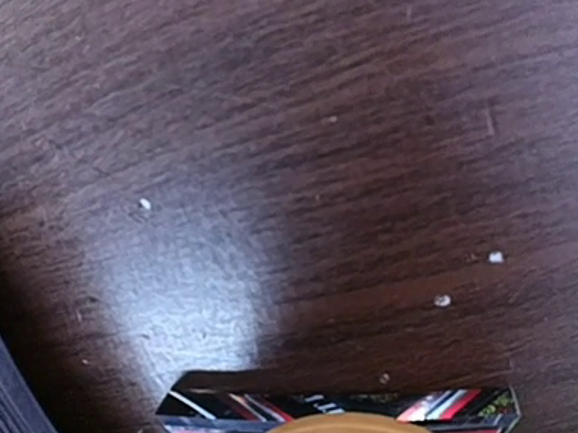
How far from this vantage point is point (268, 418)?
90mm

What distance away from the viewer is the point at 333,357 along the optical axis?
9.3 centimetres

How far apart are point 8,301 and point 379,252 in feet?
0.27

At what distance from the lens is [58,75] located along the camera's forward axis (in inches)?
3.43

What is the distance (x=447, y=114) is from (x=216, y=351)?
0.200 ft

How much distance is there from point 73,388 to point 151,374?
0.076ft

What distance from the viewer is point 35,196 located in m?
0.10

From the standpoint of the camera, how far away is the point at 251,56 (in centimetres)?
8.0

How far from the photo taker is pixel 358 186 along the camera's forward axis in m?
0.08

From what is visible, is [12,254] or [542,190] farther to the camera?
[12,254]

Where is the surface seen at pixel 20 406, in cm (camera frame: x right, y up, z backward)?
(-5.9, -4.1, -9.7)

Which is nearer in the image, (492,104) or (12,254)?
(492,104)

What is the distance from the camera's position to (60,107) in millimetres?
89

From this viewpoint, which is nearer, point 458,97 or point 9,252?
point 458,97

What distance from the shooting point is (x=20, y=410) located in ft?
0.32

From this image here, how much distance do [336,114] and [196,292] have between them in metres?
0.04

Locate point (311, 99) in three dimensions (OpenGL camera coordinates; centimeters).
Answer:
(0.3, 1.8, -8.0)
